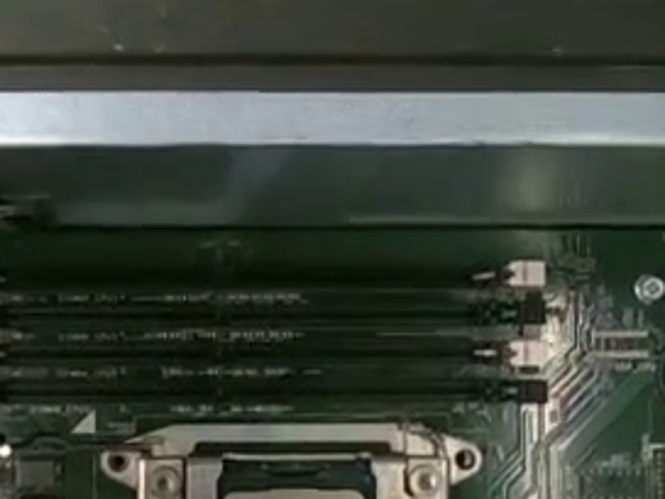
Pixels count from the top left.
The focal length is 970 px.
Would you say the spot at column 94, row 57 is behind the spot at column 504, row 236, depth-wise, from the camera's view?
No
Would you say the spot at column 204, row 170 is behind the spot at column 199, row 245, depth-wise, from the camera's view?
No
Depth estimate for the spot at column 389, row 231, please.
27.1 cm
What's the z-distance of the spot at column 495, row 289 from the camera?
27.0 cm
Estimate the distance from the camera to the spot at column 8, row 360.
24.9 cm
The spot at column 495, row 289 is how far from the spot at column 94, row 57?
17.4 cm
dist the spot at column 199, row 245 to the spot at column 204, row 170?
6.0 cm
